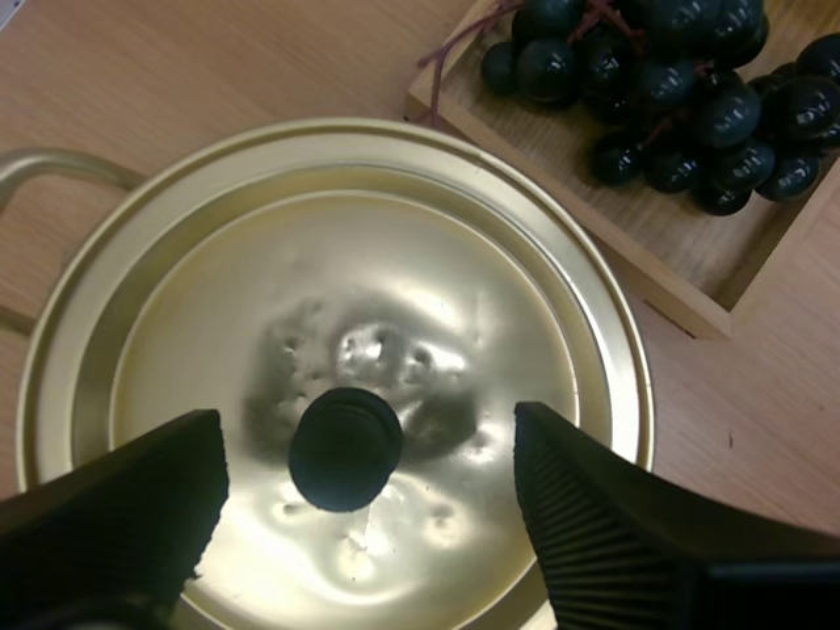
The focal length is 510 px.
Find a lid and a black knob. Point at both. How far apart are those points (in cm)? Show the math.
Lid: at (435, 276), depth ≈ 14.2 cm
Black knob: at (344, 448), depth ≈ 11.7 cm
Difference in the image plane ≈ 4.6 cm
Depth difference = 14.2 - 11.7 = 2.5 cm
Distance = √(difference in the image plane² + depth difference²) = √(4.6² + 2.5²) = 5.2 cm
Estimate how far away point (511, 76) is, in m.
0.187
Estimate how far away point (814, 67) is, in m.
0.184
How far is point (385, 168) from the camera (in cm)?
13.9
